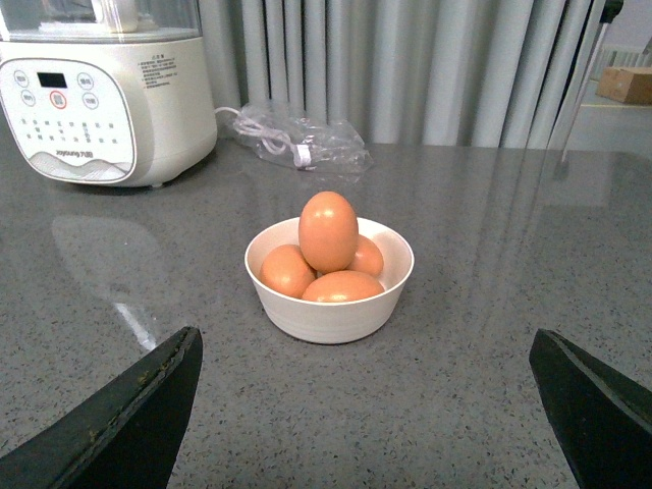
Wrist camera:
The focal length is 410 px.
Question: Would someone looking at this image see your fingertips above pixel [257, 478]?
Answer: yes

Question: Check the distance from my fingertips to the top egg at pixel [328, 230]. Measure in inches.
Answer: ~7in

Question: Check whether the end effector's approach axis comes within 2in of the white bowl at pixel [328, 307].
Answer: no

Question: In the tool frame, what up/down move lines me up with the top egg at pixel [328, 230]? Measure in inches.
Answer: 2in down

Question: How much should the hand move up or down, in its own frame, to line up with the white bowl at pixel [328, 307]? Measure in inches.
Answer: 3in down

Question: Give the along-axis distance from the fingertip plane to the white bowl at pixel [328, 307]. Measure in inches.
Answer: ~5in

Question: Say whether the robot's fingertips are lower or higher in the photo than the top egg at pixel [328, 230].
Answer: lower

